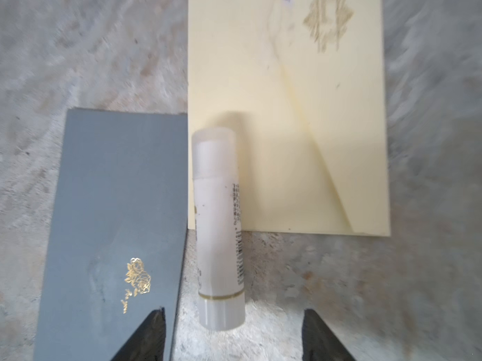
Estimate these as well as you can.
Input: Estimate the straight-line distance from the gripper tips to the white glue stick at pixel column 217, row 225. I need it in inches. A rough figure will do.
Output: About 2 inches.
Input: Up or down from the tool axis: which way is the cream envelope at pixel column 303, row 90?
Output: It's up in the gripper's frame.
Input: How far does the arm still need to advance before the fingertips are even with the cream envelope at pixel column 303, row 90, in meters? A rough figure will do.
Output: 0.08 meters ahead.
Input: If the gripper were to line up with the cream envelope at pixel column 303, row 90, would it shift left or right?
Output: Easy: right.
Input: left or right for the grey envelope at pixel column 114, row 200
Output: That's left.
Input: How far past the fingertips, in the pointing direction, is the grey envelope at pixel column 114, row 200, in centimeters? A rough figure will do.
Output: 8 centimeters ahead.
